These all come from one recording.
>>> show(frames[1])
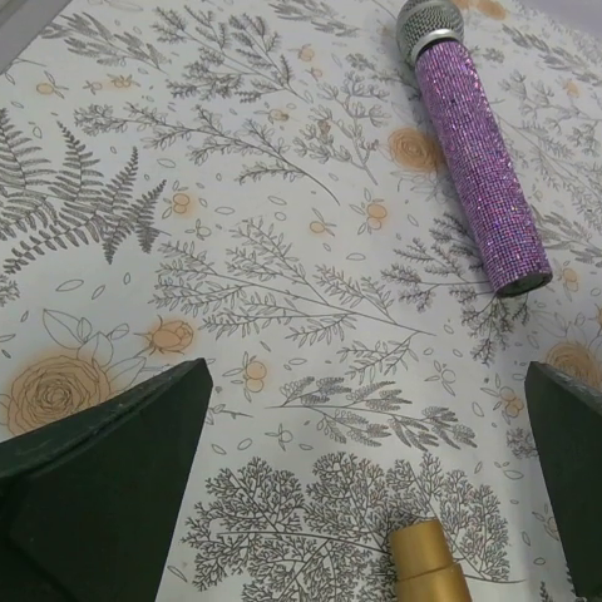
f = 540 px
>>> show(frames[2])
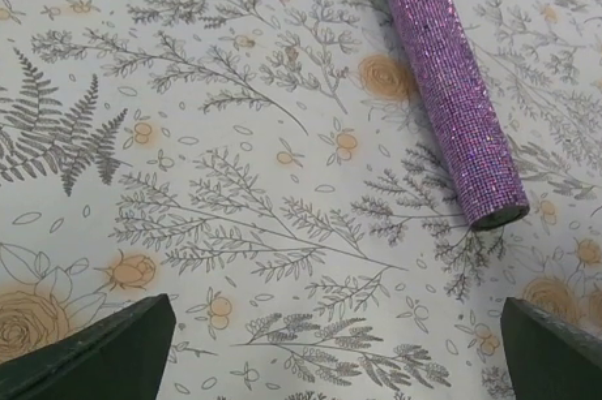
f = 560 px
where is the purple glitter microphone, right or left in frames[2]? right
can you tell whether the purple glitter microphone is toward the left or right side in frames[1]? right
